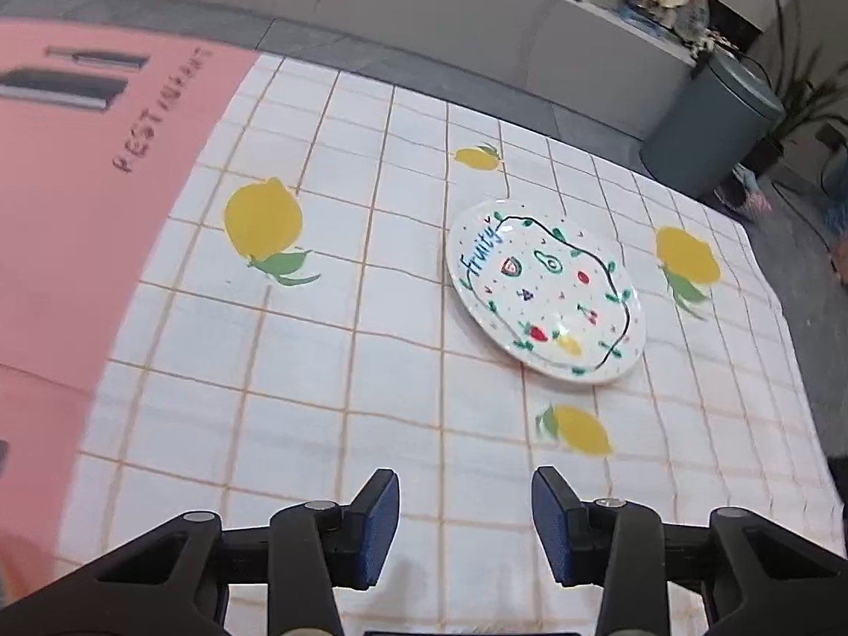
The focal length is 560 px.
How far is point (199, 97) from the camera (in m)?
0.327
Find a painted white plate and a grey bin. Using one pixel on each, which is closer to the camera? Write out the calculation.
Painted white plate: pixel (545, 290), depth ≈ 35.1 cm
Grey bin: pixel (727, 109), depth ≈ 120.8 cm
Compare the depths: 35.1 < 120.8
Closer to the camera: painted white plate
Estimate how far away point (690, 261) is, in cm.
46.1
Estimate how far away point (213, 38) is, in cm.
101.7
